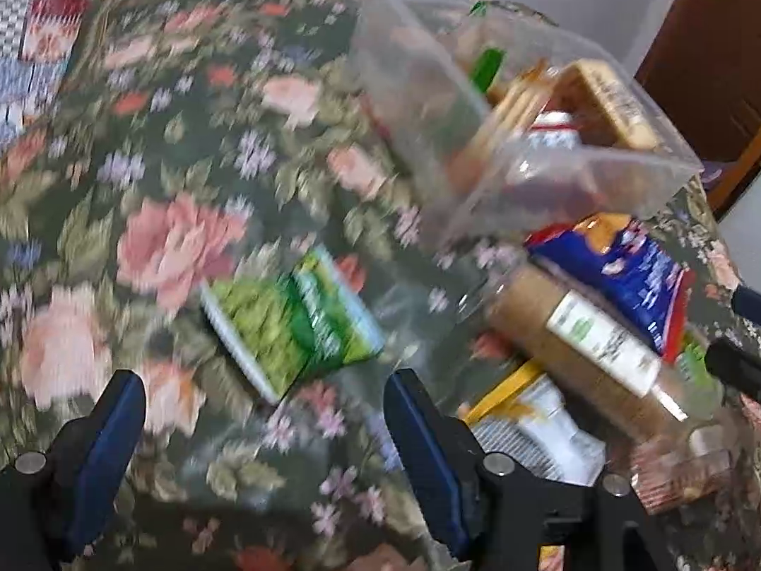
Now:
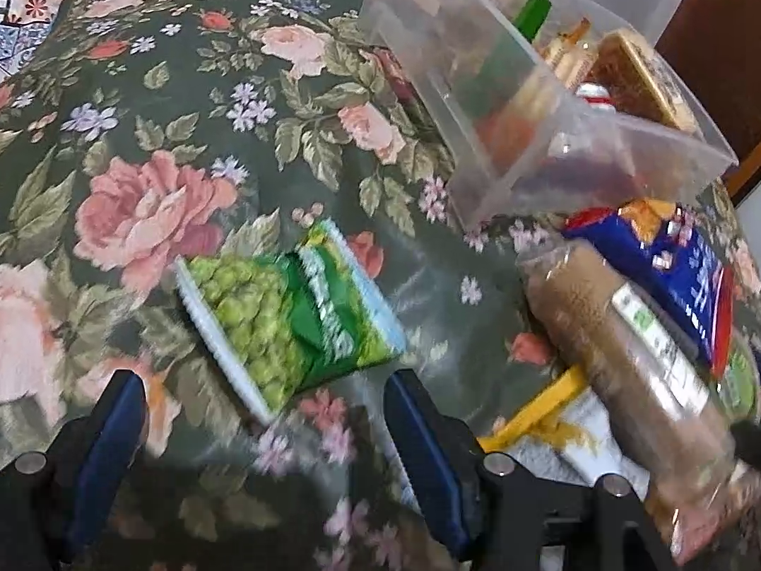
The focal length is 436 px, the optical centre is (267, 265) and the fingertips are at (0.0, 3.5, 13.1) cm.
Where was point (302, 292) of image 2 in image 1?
[299, 305]
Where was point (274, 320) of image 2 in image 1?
[277, 327]
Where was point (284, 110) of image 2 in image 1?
[282, 157]
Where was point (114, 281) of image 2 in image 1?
[150, 300]
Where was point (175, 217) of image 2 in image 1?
[197, 248]
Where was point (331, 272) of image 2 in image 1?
[321, 289]
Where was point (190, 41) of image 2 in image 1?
[201, 96]
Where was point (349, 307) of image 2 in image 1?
[336, 316]
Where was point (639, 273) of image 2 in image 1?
[591, 279]
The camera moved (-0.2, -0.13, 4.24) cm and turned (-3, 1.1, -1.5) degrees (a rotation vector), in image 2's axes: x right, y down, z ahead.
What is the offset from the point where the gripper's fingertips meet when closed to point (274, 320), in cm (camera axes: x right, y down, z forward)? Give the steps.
Match in image 1: (277, 327)
Lens distortion: small
Corrected for the turn = (277, 327) rotated by (3, -1.1, 1.5) degrees = (267, 304)
Shift in y = 304 − 320 = -16 px
Pixels from centre = 304 − 265 = 39 px
Depth = (focal length × move down − pixels from centre × move ahead) / shift = (436 × (-0.13) − 39 × 4.24) / (-16) = (-56.68 − 165.36) / (-16) = -222.04 / (-16) = 13.9 cm
Right of the camera = (x − centre x) × depth / focal length = (274 − 267) × 13.9 / 436 = 0.2 cm
Down from the camera = (y − centre y) × depth / focal length = (320 − 265) × 13.9 / 436 = 1.8 cm
Offset = (right, down, depth) − fingertips = (0.2, 1.8, 13.9) − (0.0, 3.5, 13.1) = (0.2, -1.7, 0.8) cm
Between the fingers? maybe
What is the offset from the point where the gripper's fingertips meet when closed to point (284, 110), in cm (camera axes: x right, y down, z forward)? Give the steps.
Match in image 1: (282, 157)
Lens distortion: too large to triangulate
Depth by eye ≈ 19.6 cm
Right of the camera ≈ 0.8 cm
Down from the camera ≈ -7.3 cm
Offset = (right, down, depth) − fingertips = (0.8, -7.3, 19.6) − (0.0, 3.5, 13.1) = (0.8, -10.8, 6.5) cm
Between the fingers? no
